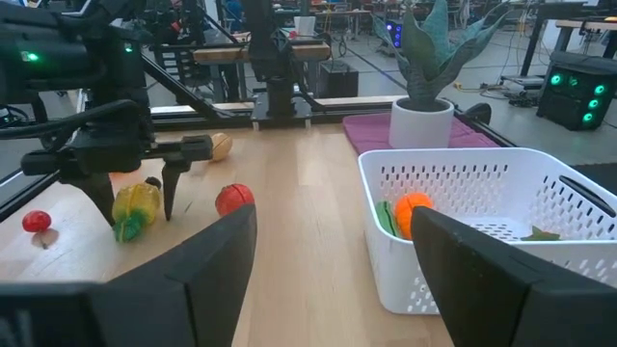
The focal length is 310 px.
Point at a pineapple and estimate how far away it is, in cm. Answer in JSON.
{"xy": [136, 206], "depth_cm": 35.4}
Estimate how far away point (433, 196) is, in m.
0.358
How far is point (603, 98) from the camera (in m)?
2.665
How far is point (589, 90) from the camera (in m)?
2.654
